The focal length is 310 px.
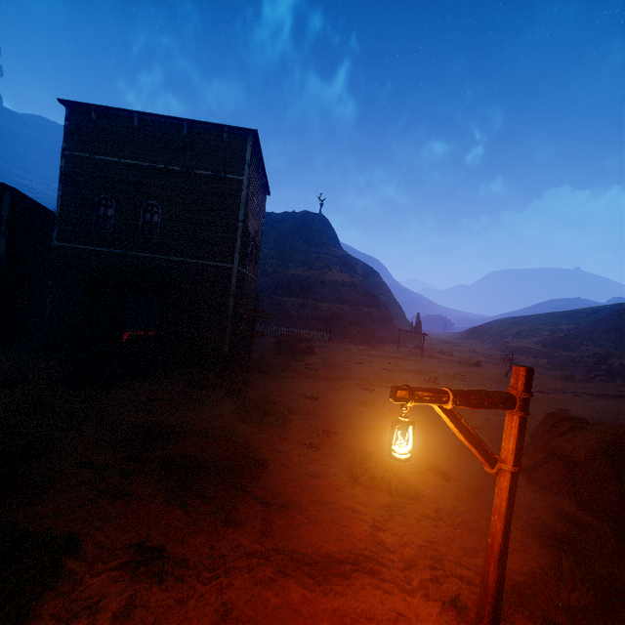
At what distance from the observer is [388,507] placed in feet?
20.3

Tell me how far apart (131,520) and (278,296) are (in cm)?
3256

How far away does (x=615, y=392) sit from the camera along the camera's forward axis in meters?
19.2

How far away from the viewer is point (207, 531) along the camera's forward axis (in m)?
4.99

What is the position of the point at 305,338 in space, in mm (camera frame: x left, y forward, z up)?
(538, 22953, -1901)

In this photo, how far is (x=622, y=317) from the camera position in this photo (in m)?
34.4

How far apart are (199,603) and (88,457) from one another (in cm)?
428

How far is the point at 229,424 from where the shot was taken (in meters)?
9.18

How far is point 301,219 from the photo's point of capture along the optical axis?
194 feet

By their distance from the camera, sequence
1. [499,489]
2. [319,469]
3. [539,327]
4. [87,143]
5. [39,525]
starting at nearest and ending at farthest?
[499,489] → [39,525] → [319,469] → [87,143] → [539,327]

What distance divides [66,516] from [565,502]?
997 cm

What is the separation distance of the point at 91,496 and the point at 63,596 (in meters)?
1.94

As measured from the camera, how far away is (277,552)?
4750 millimetres

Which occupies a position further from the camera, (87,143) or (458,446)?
(87,143)

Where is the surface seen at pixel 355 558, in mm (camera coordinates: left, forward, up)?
(-671, 4824, -3792)

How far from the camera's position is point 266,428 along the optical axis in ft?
30.1

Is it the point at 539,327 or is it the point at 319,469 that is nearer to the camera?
the point at 319,469

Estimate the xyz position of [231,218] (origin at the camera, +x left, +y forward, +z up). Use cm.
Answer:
(367, 1425, 430)

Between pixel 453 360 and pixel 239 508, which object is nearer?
pixel 239 508

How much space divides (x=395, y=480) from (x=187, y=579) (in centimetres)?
454

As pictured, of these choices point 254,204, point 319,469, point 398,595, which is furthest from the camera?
point 254,204

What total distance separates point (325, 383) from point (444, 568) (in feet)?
33.8

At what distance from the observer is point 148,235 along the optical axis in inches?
553
